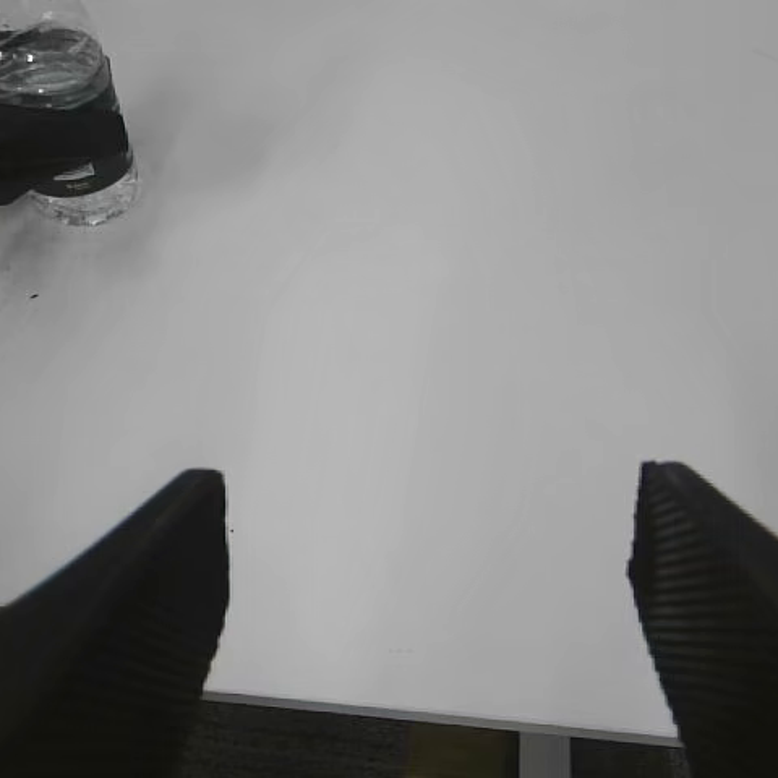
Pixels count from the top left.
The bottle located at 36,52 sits 35.8cm from the gripper's fingertips.
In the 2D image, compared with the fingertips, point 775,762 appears lower.
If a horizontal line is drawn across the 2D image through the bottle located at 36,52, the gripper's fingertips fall below it.
